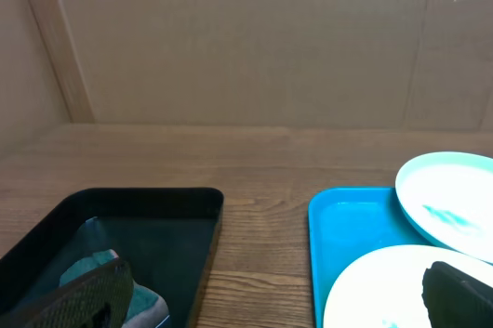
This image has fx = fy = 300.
Input: Would nudging the camera leftward bring the tray at column 339, row 242 closer to the middle of the view?
(a) no
(b) yes
Output: a
Input: Gust hitting the light blue plate at column 473, row 209 on its centre-facing side: would it move left or right in the photo?
(a) right
(b) left
Output: a
